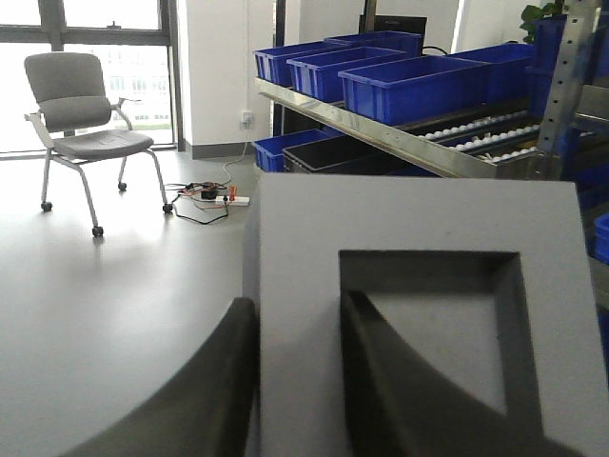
<question>Report the depth value at the surface at (73, 228). Reply in plain English.</question>
<answer>The surface at (73, 228) is at a depth of 2.56 m.</answer>
<question>Report the depth value at the surface at (109, 229). Reply in plain English.</question>
<answer>The surface at (109, 229) is at a depth of 2.55 m.</answer>
<question>Report the depth value at the surface at (208, 184). Reply in plain English.</question>
<answer>The surface at (208, 184) is at a depth of 3.18 m.</answer>
<question>Report the depth value at the surface at (473, 365). Reply in plain English.</question>
<answer>The surface at (473, 365) is at a depth of 0.12 m.</answer>
